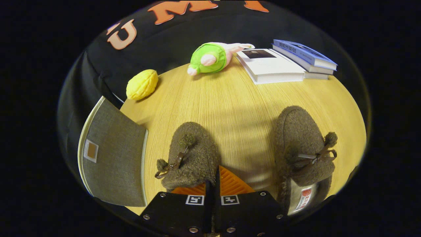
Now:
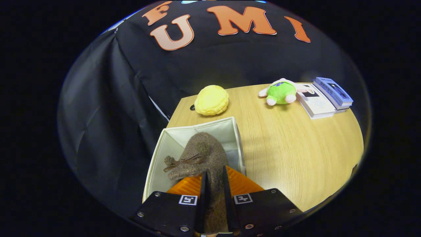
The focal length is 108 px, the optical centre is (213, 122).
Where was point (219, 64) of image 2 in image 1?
[160, 48]
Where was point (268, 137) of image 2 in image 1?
[175, 113]
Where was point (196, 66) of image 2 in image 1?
[142, 56]
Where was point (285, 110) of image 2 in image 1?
[215, 78]
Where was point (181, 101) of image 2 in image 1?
hidden
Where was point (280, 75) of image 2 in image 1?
hidden
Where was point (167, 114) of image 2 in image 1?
hidden
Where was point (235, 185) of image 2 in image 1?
on the gripper
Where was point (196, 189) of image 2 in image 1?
on the gripper
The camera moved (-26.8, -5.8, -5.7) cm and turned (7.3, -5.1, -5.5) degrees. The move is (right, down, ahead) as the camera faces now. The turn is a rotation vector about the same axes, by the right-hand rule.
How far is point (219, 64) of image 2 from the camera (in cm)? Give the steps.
Same point in image 1: (160, 48)
Lens distortion: too large to triangulate
Depth ≈ 58.6 cm
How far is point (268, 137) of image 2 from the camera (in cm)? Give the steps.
Same point in image 1: (175, 113)
Lens distortion: too large to triangulate
Depth ≈ 34.5 cm
